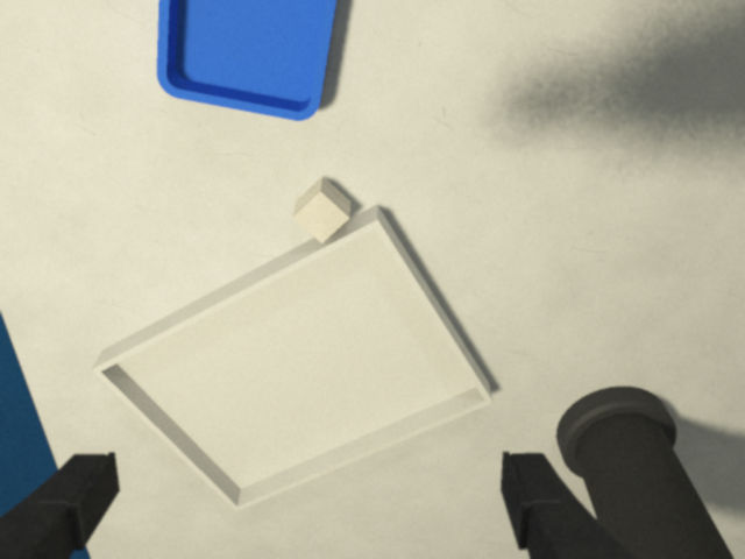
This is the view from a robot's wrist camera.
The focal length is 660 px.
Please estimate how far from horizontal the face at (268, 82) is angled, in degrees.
0°

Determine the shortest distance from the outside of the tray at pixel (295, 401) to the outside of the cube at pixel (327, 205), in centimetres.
0.4 cm

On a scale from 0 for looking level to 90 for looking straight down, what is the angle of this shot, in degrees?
59°

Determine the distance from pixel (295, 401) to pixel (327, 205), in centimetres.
17.8 cm

